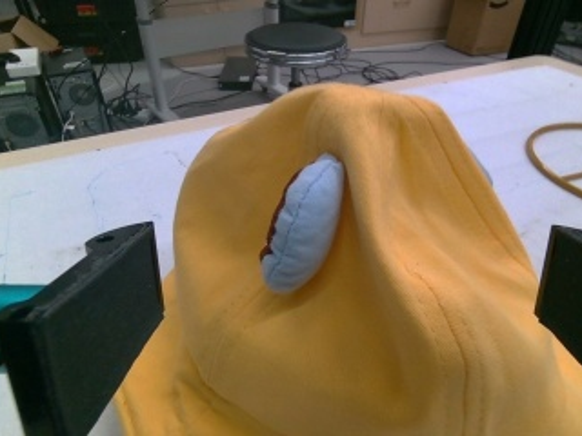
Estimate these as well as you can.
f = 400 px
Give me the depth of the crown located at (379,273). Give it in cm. 10.7 centimeters
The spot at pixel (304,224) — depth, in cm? 10.5 centimeters
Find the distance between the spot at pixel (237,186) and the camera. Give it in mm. 148 millimeters
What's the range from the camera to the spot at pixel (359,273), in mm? 116 millimeters
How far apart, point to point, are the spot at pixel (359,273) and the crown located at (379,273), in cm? 0.9 centimeters
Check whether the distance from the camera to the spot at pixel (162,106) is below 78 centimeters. no
